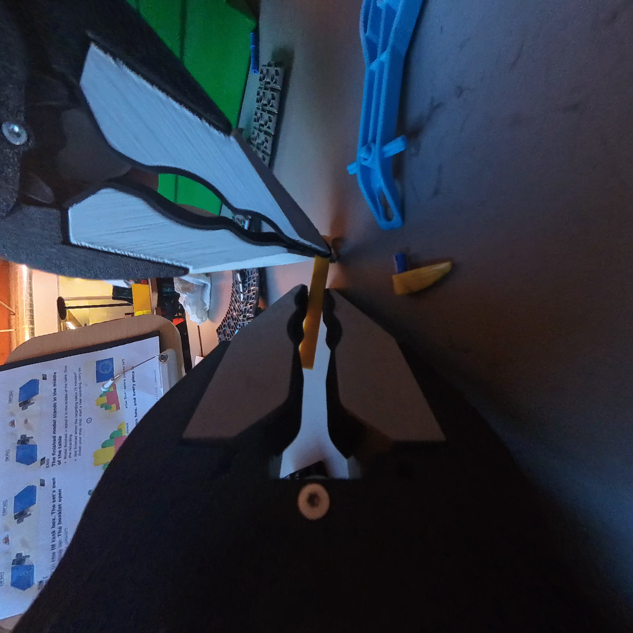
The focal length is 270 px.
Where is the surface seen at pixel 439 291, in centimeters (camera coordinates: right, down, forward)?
(4.5, -0.9, 9.6)

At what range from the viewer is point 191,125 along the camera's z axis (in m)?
0.090

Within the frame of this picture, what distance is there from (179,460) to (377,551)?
0.146 feet

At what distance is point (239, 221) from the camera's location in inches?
8.89

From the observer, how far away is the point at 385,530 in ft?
0.152

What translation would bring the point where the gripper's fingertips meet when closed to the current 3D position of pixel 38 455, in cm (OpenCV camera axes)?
(-35.6, 19.3, 18.8)

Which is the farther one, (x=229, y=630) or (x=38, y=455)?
(x=38, y=455)

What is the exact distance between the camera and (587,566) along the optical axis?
0.225 feet

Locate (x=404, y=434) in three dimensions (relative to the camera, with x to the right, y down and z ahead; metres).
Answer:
(0.022, 0.029, 0.065)

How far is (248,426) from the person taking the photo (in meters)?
0.067

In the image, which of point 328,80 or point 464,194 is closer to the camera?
point 464,194

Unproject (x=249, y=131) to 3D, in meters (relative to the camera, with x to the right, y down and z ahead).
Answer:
(-0.058, -0.161, 0.232)

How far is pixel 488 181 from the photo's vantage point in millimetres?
80

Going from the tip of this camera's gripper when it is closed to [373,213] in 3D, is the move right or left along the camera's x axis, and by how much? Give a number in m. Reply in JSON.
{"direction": "right", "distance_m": 0.024}

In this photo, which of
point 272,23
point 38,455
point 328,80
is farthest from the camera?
point 38,455

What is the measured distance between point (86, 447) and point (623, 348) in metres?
0.494

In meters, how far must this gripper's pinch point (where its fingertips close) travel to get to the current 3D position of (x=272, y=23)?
0.191

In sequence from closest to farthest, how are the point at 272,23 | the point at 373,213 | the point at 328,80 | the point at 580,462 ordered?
the point at 580,462 → the point at 373,213 → the point at 328,80 → the point at 272,23

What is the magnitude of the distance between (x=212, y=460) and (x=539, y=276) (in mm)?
95

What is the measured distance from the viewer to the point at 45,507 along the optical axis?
0.326 meters

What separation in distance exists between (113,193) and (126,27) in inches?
1.82

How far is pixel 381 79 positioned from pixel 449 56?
0.074 feet

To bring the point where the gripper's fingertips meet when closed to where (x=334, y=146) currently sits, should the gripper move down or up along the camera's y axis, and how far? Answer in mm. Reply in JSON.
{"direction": "up", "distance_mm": 74}

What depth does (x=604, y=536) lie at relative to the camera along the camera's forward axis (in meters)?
0.065

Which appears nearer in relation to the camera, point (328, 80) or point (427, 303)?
point (427, 303)

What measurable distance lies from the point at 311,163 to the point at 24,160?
12.3 centimetres

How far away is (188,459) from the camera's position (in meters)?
0.060
